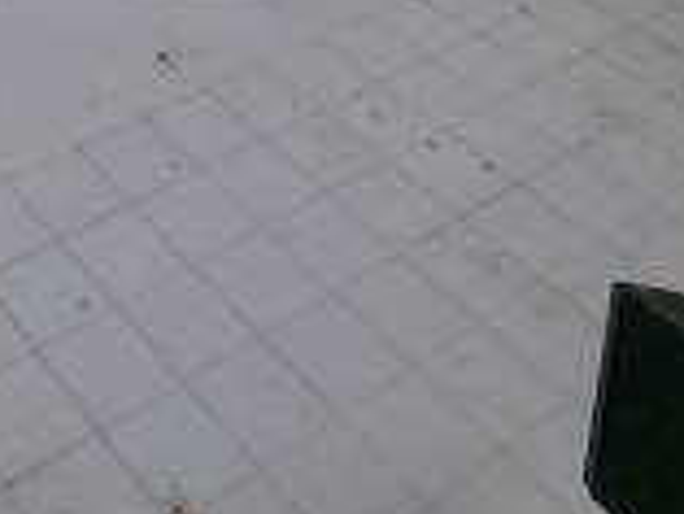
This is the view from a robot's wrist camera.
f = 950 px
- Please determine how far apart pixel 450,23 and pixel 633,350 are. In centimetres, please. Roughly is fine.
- approximately 20 cm
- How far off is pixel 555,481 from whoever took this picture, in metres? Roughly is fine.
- approximately 0.18 m
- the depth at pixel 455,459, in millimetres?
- approximately 182 mm
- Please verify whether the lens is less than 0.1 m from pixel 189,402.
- no
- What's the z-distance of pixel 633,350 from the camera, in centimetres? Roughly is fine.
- approximately 10 cm
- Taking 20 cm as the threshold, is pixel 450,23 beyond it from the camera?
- yes
